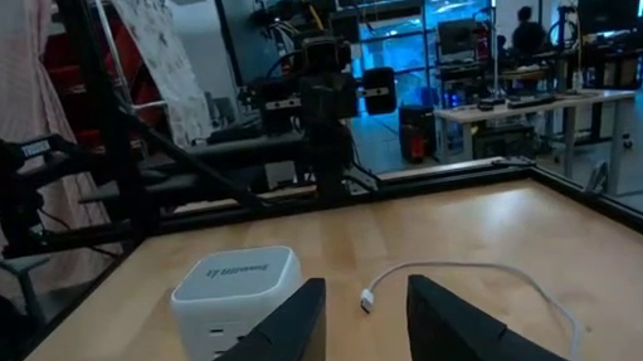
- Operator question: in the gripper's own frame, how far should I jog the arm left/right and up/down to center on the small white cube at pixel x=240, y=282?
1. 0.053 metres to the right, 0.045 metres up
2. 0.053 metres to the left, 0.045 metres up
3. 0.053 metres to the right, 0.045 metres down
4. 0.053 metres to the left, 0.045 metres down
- 4
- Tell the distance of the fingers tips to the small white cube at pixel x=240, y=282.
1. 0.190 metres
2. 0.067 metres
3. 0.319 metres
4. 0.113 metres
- 4
